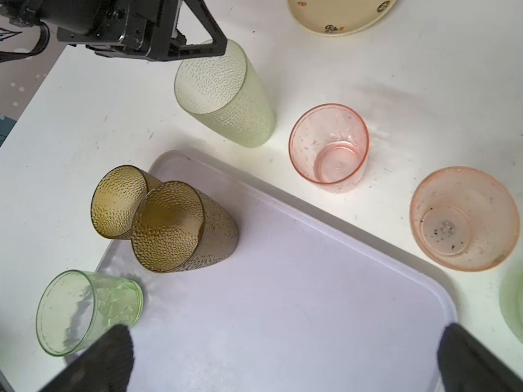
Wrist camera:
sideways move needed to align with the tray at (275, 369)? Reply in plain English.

The lateral move that lines the hand up with the tray at (275, 369) is 0.4 in left.

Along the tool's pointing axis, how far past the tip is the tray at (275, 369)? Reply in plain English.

Ignoring sideways offset, the tray at (275, 369) is ahead of the fingertips along the tool axis by 5.2 in.

